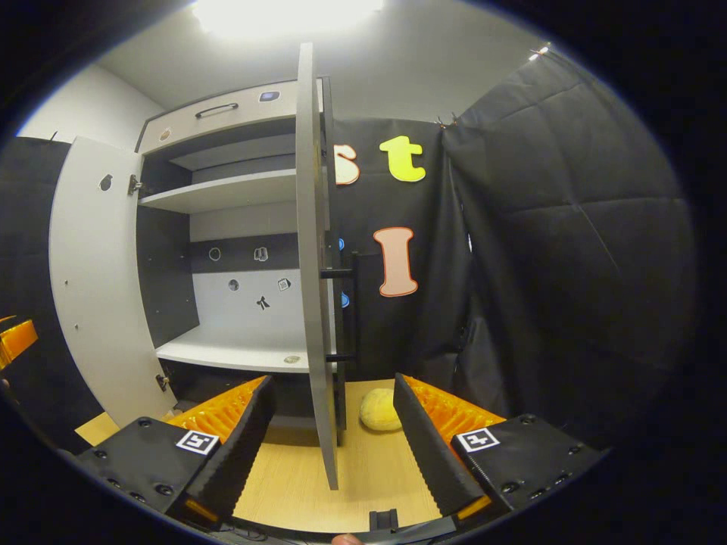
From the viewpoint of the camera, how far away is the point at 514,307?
724 millimetres

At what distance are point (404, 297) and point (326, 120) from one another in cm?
81.7

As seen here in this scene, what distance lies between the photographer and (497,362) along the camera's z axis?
78.8cm

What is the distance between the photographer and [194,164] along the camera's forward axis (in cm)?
52.0

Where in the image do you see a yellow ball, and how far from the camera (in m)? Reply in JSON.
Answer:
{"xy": [379, 409], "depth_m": 0.601}

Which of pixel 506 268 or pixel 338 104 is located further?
pixel 338 104

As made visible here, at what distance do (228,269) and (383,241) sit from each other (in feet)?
2.01

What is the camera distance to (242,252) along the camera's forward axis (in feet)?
2.09

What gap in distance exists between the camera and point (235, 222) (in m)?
0.62

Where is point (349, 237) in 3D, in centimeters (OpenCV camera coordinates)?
(-5.4, -16.0, 96.3)

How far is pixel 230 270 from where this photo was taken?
637 millimetres

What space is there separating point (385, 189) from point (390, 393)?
2.920 ft

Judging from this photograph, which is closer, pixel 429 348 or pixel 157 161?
pixel 157 161

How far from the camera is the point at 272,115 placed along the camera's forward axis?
36.0cm

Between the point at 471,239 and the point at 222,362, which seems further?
the point at 471,239

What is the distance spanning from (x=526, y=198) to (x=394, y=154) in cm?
65.2

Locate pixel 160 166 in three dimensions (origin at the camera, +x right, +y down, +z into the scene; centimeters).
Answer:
(-53.5, -33.9, 42.7)

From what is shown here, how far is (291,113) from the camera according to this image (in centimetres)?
36.5
